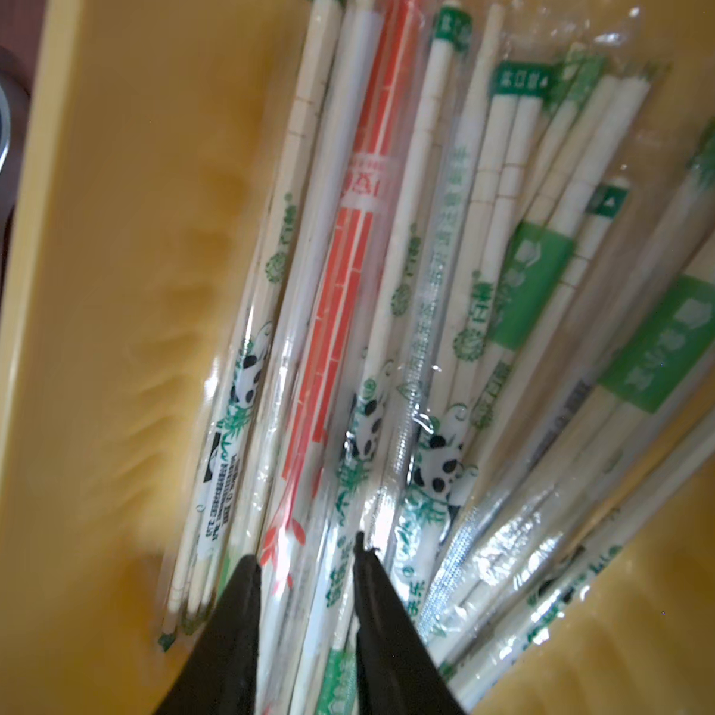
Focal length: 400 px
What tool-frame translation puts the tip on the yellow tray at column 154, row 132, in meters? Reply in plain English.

Should be 0.033 m to the left, 0.089 m up and 0.027 m forward.

